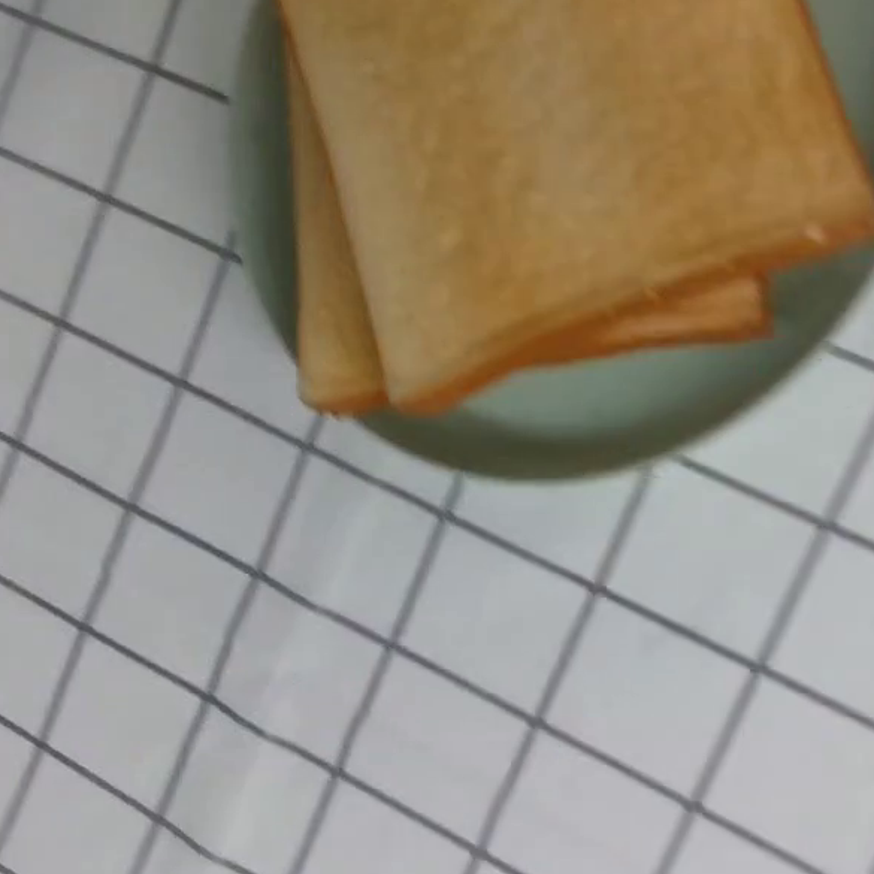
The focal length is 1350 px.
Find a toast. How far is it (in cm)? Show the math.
Position in the image: (577, 97)
Edges: (337, 196), (809, 24)
Apparent size = sqrt((809 - 337)^2 + (196 - 24)^2) = 502 px
Physical size ≈ 11.5 cm
Distance = focal length * physical size / apparent size = 1350 * 11.5 / 502 = 30.9 cm
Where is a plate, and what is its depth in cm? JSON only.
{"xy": [583, 419], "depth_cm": 34.2}
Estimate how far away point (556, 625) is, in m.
0.35
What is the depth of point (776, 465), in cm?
32.9
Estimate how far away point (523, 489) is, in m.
0.35
